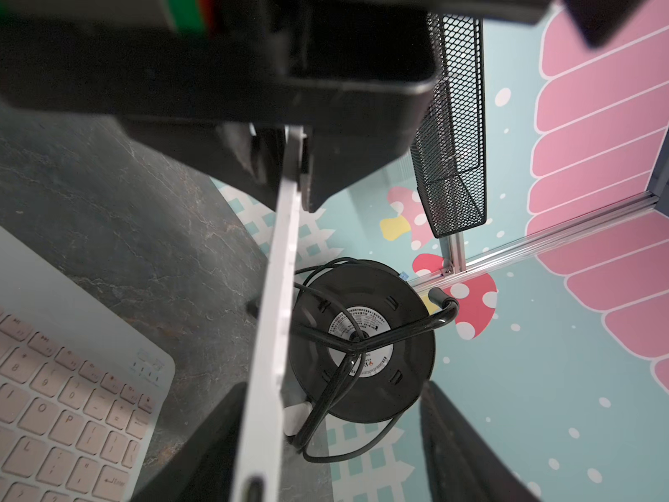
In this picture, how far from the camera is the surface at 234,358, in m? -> Approximately 0.381 m
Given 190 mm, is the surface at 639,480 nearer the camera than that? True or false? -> False
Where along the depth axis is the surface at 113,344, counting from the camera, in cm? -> Approximately 22.0 cm
